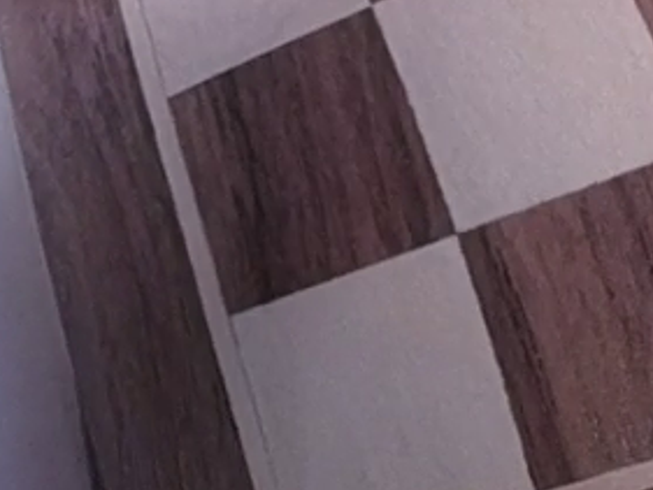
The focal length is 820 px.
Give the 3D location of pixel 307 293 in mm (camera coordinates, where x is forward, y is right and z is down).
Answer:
(99, -2, 6)

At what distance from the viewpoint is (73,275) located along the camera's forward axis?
0.108 metres

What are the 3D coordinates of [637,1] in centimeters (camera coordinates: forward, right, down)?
(9.2, 3.8, -3.0)

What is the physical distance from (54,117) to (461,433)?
7.1 centimetres

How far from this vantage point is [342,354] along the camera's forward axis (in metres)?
0.096

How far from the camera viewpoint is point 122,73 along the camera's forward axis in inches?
4.34

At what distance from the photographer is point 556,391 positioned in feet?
0.291

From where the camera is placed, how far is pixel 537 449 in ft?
0.289

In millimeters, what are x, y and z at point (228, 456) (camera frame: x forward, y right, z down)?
(98, -12, 26)

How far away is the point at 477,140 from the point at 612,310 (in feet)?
0.082

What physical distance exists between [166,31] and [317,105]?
2.5cm

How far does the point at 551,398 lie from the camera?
89 millimetres

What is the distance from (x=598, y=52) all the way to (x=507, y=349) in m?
0.037

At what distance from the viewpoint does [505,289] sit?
9.2cm

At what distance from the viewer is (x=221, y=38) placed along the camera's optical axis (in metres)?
0.107

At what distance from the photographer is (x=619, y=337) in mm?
88

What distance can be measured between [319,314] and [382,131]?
0.023 m
